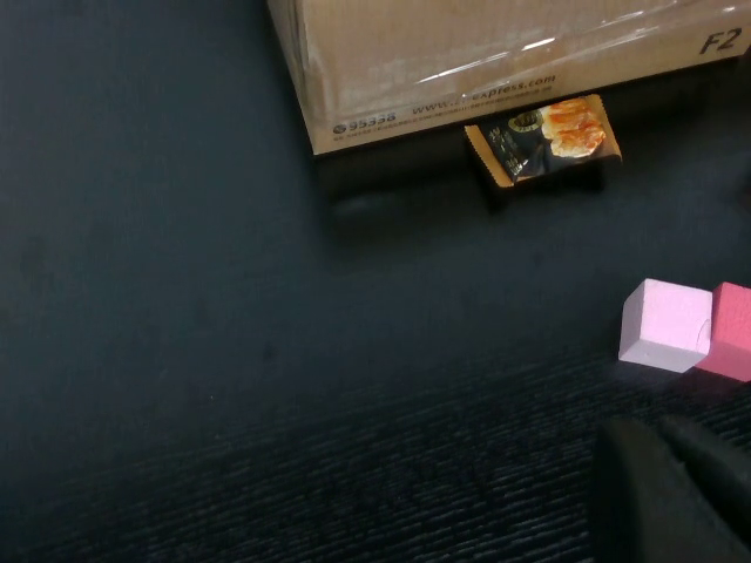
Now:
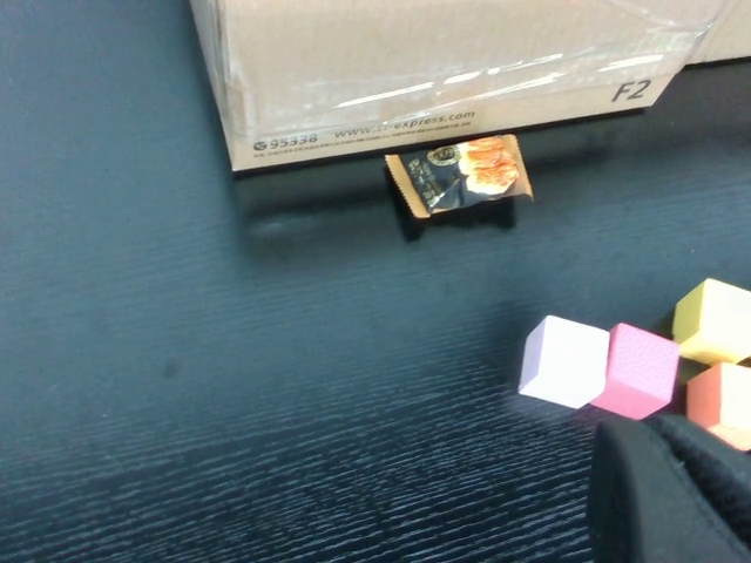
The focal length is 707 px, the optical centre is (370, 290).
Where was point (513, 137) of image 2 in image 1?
[597, 97]
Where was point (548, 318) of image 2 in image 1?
[646, 282]
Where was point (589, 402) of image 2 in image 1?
[694, 366]
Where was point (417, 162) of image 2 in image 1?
[497, 131]
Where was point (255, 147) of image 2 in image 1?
[334, 130]
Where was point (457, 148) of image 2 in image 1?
[538, 113]
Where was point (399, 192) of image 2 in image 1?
[481, 163]
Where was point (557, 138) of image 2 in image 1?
[644, 96]
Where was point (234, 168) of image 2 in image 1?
[315, 152]
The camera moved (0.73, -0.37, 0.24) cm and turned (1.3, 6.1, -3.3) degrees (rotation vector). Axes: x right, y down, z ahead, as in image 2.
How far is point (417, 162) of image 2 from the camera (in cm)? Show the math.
Same point in image 1: (497, 131)
Lens distortion: small
Corrected for the turn = (497, 131) rotated by (-1.3, -6.1, 3.3) degrees = (428, 155)
Disparity in x = 428 - 417 = 11 px
Pixels from centre = 428 - 370 = 58 px
Depth = (focal length * move right - pixels from centre * move ahead) / disparity = (707 * 0.73 - 58 * 0.24) / 11 = (516.11 - 13.92) / 11 = 502.19 / 11 = 45.7 cm
